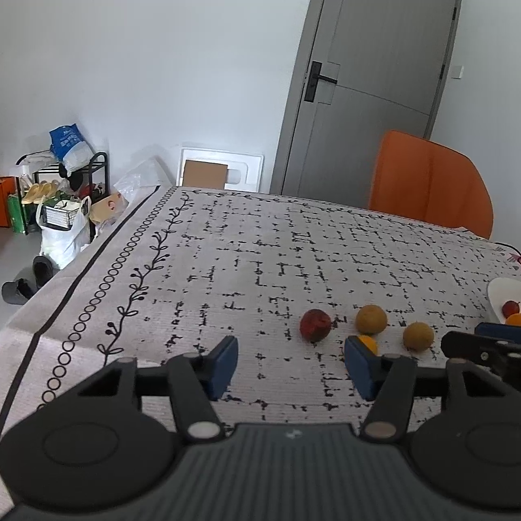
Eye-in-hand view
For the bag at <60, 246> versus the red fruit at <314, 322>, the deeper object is the bag.
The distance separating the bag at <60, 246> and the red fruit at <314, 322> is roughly one hundred fifty-six centimetres.
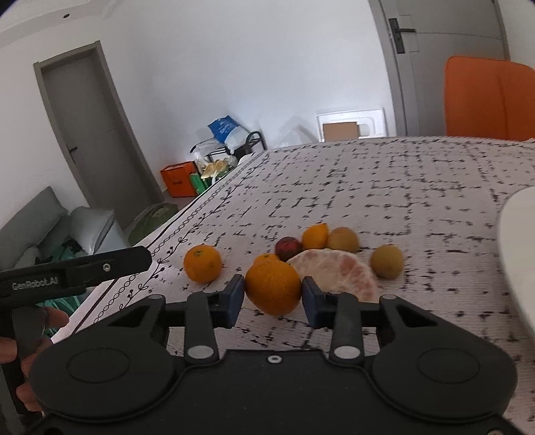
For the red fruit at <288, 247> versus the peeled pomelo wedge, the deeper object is the red fruit.
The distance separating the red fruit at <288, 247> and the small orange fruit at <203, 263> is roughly eight centimetres.
